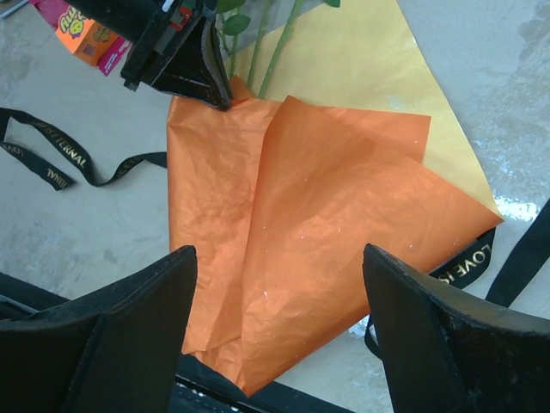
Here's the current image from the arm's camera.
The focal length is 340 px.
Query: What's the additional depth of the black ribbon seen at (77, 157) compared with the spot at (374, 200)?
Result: around 17.5 centimeters
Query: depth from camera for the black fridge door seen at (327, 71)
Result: can't see any black fridge door
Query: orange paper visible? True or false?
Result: true
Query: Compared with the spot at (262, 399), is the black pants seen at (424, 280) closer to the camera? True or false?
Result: can't see any black pants
